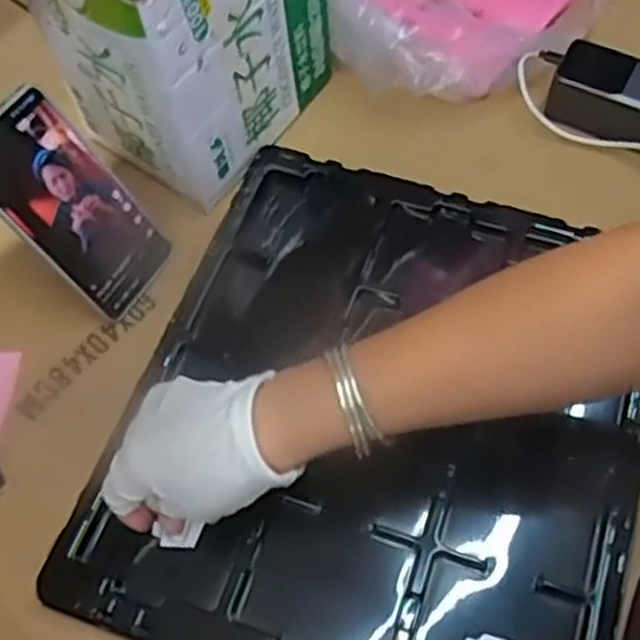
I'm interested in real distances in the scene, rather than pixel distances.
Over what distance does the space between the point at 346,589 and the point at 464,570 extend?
0.073 metres

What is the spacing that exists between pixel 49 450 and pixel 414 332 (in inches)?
11.10

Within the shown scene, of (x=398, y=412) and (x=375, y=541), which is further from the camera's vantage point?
(x=375, y=541)

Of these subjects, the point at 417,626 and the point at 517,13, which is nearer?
the point at 417,626

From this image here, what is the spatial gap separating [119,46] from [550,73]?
0.371m

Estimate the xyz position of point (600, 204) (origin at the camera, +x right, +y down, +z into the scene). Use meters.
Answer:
(0.241, -0.100, 0.671)

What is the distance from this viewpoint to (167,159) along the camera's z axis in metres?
0.604

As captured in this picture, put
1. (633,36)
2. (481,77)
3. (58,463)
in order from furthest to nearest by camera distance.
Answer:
(633,36)
(481,77)
(58,463)

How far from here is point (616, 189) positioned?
0.658 meters

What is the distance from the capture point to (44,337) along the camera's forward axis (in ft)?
1.957

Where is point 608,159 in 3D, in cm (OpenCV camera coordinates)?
(24.2, -13.5, 65.2)

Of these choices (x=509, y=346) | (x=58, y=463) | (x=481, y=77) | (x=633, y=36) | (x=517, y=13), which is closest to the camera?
(x=509, y=346)

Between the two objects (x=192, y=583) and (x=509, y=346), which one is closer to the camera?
(x=509, y=346)

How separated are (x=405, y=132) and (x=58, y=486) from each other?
40.6 centimetres

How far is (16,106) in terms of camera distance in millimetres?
517

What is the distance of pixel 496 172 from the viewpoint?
2.281ft

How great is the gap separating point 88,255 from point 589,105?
41.6 centimetres

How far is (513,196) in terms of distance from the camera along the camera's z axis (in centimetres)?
70.3

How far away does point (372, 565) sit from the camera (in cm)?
50.3

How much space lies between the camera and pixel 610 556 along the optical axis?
0.486 meters

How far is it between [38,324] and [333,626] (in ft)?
1.003

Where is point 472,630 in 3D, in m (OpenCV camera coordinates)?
(0.091, 0.185, 0.479)

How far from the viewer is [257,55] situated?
596 millimetres
